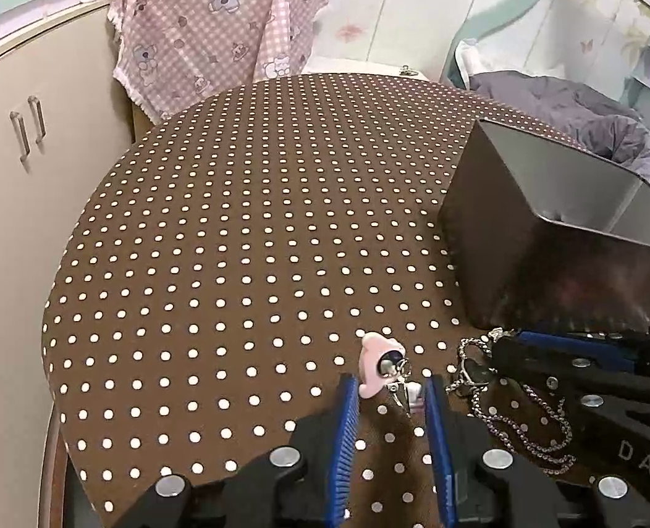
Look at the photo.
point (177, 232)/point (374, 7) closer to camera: point (177, 232)
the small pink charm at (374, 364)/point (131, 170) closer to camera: the small pink charm at (374, 364)
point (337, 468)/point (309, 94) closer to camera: point (337, 468)
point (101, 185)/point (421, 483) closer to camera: point (421, 483)
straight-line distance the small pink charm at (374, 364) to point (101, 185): 20.8 cm
